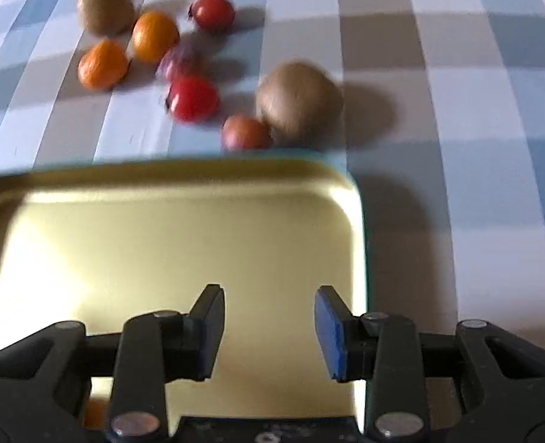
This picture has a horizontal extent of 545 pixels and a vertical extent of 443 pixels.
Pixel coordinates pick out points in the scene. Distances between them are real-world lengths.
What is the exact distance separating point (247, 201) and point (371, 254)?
3.36 inches

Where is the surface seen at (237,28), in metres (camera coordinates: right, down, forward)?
(-0.030, -0.165, 0.361)

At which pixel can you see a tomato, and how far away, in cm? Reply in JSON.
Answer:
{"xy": [193, 99], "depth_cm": 30.5}

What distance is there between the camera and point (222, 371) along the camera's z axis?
9.99 inches

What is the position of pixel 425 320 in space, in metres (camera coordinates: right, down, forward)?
(0.087, 0.058, 0.245)

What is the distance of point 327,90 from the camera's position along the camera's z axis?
271 millimetres

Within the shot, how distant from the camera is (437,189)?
0.274m

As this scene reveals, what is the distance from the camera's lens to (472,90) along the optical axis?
297 mm

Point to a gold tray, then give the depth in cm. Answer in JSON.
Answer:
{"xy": [162, 182], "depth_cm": 29.8}

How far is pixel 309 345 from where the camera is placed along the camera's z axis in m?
0.251

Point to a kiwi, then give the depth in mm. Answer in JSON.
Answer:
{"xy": [299, 100], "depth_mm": 268}

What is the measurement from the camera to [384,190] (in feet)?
0.920

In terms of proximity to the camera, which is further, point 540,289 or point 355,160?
point 355,160

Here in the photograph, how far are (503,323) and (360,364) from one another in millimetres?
180

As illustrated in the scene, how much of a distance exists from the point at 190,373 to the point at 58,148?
1.015 ft

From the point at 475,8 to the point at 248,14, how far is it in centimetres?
20.0

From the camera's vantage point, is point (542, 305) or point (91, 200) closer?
point (542, 305)

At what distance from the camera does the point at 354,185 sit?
0.808 ft

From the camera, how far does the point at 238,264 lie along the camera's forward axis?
277mm

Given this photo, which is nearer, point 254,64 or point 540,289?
point 540,289
